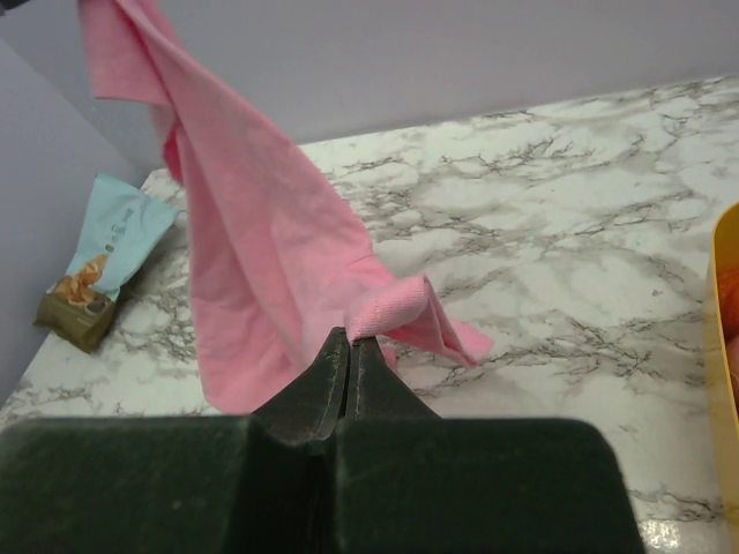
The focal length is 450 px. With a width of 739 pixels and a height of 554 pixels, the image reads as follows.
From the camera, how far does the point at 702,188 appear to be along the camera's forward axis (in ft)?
1.56

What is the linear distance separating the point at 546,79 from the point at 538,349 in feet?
1.26

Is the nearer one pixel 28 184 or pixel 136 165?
pixel 28 184

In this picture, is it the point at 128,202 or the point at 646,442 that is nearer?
the point at 646,442

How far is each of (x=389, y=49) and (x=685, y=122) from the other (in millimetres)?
383

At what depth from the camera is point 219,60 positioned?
0.69 meters

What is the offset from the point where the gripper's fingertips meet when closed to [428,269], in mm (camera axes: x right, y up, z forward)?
(74, 32, 397)

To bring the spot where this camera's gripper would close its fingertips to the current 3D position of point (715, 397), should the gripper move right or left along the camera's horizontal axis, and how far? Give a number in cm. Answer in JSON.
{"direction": "right", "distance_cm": 25.3}

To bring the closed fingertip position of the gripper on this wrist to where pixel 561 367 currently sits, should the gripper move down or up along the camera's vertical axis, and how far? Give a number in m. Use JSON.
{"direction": "down", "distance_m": 0.063}

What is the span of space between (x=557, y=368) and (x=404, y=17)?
46.9 centimetres

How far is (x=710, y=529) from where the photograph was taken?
324 millimetres

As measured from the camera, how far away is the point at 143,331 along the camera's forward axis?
0.67 meters

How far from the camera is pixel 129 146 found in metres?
0.91

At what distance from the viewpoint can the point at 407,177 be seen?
65.2 centimetres

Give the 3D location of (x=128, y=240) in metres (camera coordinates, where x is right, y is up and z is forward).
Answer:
(-0.387, 0.062, 0.714)

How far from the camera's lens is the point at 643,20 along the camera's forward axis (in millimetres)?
524

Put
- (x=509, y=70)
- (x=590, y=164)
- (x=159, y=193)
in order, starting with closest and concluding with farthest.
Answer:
1. (x=590, y=164)
2. (x=509, y=70)
3. (x=159, y=193)

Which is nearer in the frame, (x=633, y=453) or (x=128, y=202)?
(x=633, y=453)

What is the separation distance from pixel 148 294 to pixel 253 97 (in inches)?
14.31

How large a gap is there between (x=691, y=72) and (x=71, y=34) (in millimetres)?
899

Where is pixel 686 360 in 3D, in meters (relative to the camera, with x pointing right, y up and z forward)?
(0.273, -0.071, 0.390)

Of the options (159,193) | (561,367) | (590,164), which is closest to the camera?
(561,367)

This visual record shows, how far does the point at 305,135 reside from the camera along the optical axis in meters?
0.79

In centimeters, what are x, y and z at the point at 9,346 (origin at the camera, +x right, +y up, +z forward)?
(-59.6, -11.1, 73.5)

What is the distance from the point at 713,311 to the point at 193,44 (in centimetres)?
73.4

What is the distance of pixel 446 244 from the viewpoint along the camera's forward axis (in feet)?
1.83

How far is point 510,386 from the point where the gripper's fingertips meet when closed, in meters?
0.33
